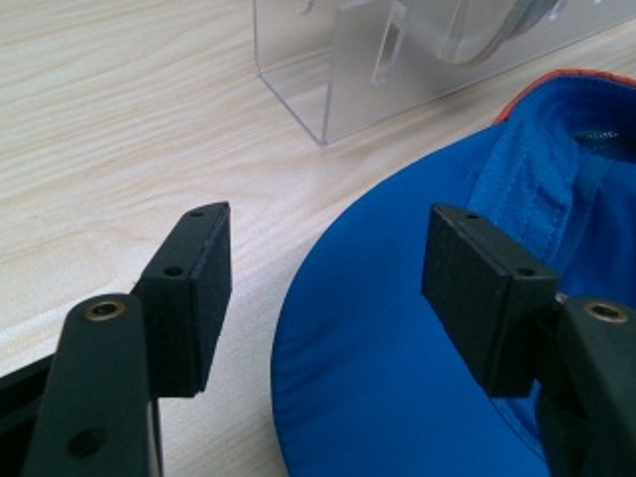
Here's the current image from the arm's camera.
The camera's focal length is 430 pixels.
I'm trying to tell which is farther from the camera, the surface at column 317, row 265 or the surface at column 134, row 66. The surface at column 134, row 66
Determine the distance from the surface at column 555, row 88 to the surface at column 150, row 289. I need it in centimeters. 16.5 cm
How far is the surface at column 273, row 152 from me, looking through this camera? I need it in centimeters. 20.2 cm
